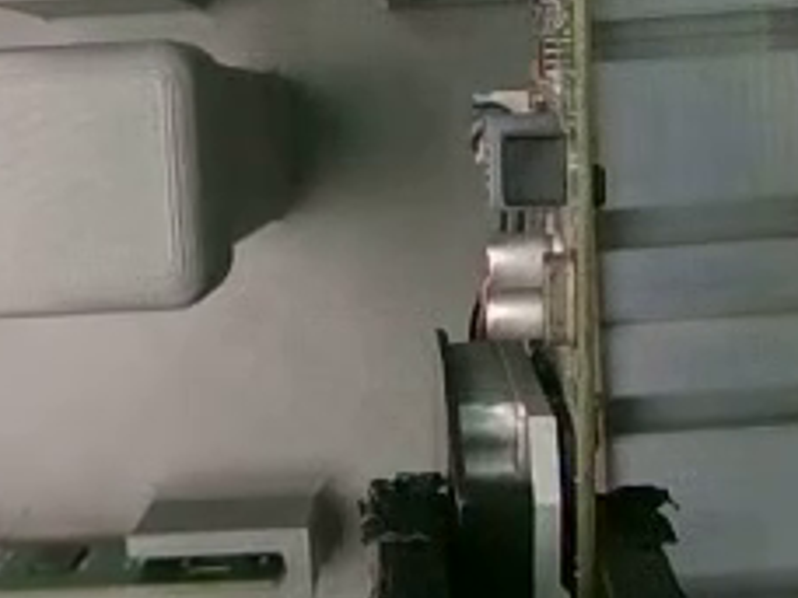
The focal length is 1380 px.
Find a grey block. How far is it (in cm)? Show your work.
Location: (113, 169)
Edge pixels: (112, 48), (123, 310)
Size in the image = √((123 - 112)² + (310 - 48)²) = 262 px
True size ≈ 2.8 cm
Distance = focal length · true size / size in the image = 1380 · 2.8 / 262 = 14.7 cm
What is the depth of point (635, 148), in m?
0.29
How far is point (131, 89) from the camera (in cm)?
14.6
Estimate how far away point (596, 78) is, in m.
0.29
